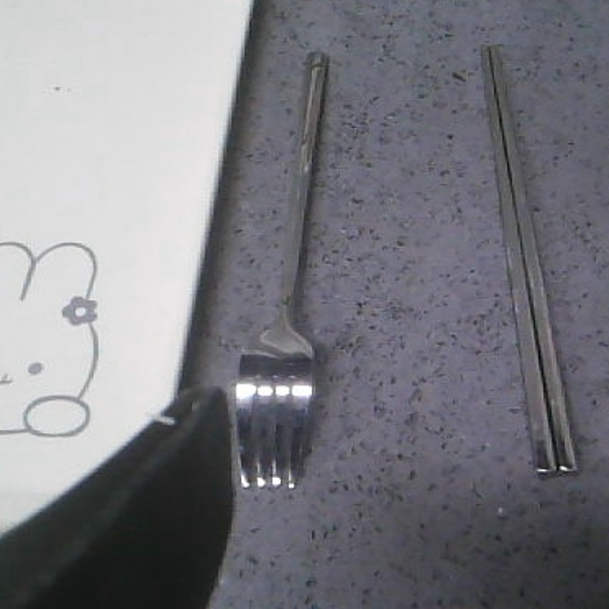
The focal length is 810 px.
Prompt: Does the TCP fall short of the white plate seen at [71, 56] after 0.1 m along its heading?
Response: yes

Prompt: Quick sanity check: is the fork seen at [276, 373] closer than 0.08 m to the end effector tips?
Response: no

Prompt: Where does the white plate seen at [71, 56] sit laterally compared with the fingertips? Round it.
Response: About 0.15 m to the left.

